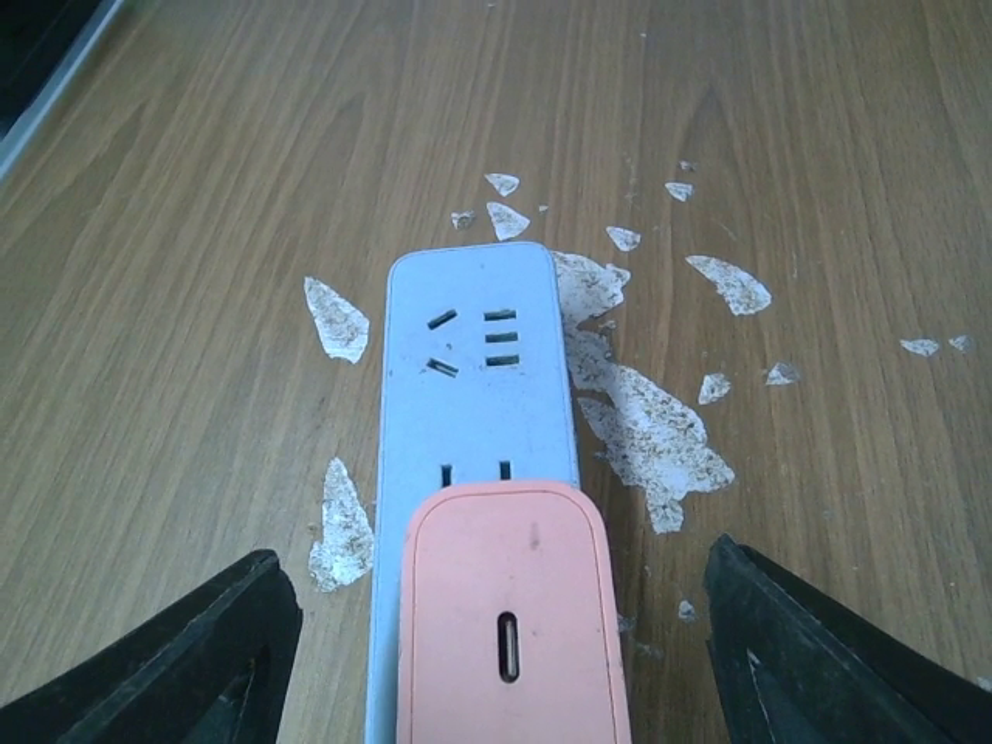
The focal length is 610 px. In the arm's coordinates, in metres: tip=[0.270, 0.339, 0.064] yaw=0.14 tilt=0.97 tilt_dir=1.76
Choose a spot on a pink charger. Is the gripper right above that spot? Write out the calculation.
Pink charger: pixel (507, 605)
Going straight down, the gripper lands at: (501, 582)
Offset right in the picture ≈ 0.002 m
Offset up in the picture ≈ -0.005 m
Picture right, in the arm's axes = (cos(yaw), sin(yaw)) = (cos(0.14), sin(0.14)) = (0.990, 0.140)
Picture up, in the arm's axes = (-sin(yaw), cos(yaw)) = (-0.140, 0.990)
Move = offset right × picture right + offset up × picture up = 0.002 × (0.990, 0.140) + (-0.005) × (-0.140, 0.990) = (0.003, -0.005) m
New position = tip + move = (0.270, 0.339) + (0.003, -0.005) = (0.273, 0.334) m
Length of the move = √(0.003² + (-0.005)²) = 0.006 m
Lined up (within 0.02 m)? 0.006 < 0.02, so yes
